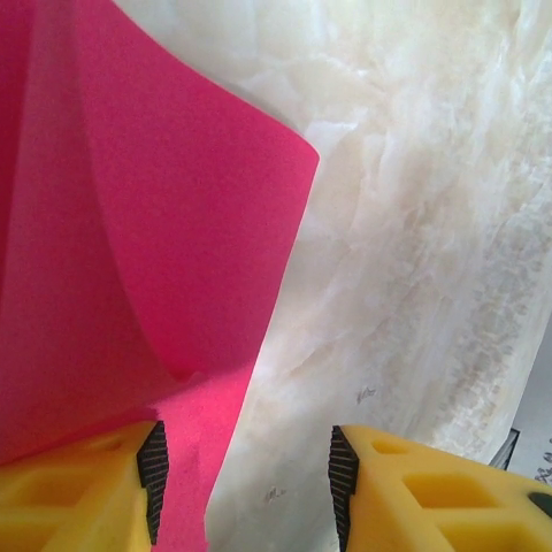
- what correction lines the end effector up with the paper at (130, 236)? horizontal and vertical
In millimetres, please.
= left 20, then up 46
